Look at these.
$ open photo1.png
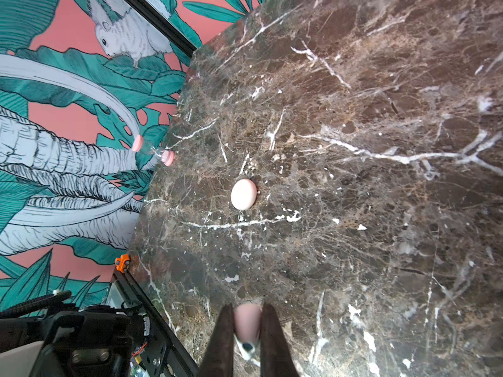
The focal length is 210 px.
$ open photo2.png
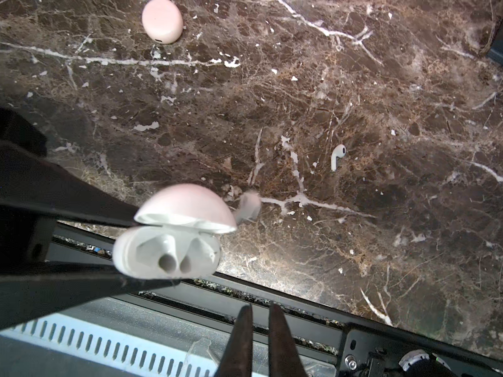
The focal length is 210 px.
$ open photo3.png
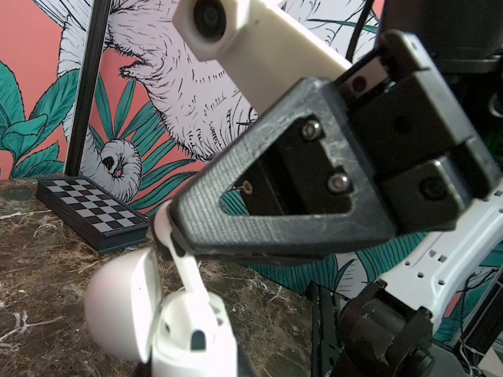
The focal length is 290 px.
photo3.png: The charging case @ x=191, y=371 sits 5.9 centimetres from the camera.
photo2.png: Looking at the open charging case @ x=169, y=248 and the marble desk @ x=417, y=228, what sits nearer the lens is the open charging case.
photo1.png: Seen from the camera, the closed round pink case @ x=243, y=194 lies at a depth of 34.1 centimetres.
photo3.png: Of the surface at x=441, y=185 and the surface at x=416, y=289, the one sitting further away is the surface at x=416, y=289.
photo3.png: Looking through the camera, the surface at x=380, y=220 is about 11.4 centimetres away.
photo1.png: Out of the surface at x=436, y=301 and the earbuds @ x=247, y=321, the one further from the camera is the surface at x=436, y=301.
